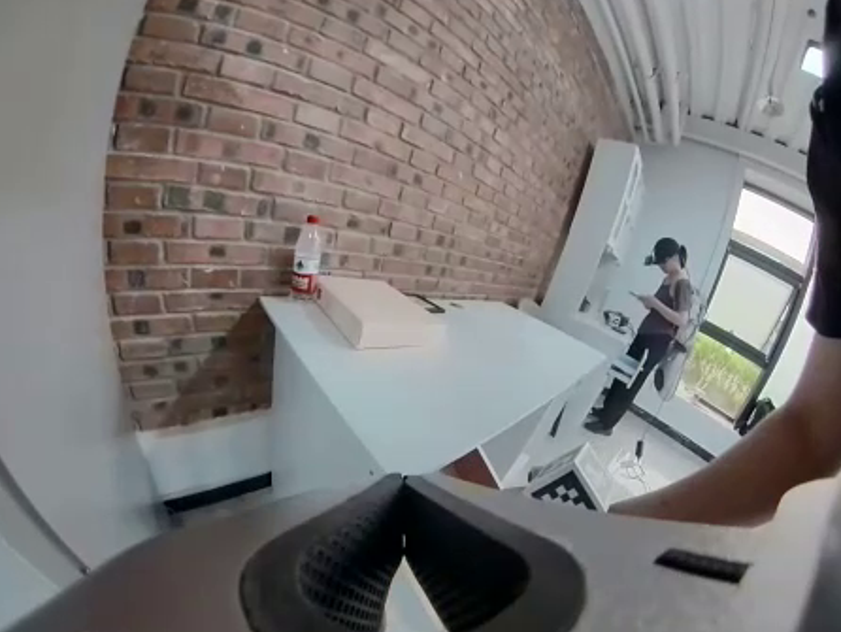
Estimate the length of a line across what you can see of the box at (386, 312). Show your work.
Physical span ≈ 25.3 cm
Edges: (325, 312), (425, 312)
Span in the image = 425 - 325 = 100 px
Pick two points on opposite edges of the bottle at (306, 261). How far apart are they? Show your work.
Physical span ≈ 21.5 cm
Edges: (302, 299), (312, 215)
Span in the image = √((312 - 302)² + (299 - 215)²) = 85 px
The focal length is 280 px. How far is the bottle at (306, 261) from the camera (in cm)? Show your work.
Depth = focal length × physical span / span in the image = 280 × 21.5 / 85 = 70.8 cm
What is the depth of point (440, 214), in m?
0.982
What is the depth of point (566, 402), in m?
1.692
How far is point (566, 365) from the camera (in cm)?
87.5
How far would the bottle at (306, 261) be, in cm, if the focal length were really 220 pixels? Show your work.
Depth = focal length × physical span / span in the image = 220 × 21.5 / 85 = 55.6 cm
